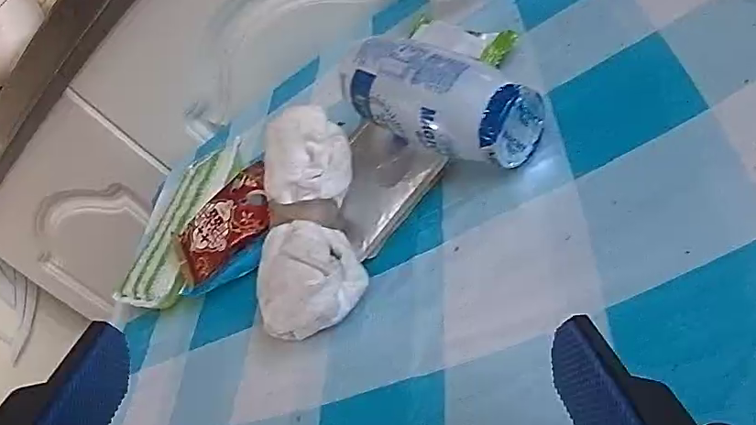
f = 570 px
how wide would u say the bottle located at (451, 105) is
39 millimetres
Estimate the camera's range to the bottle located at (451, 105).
208 millimetres
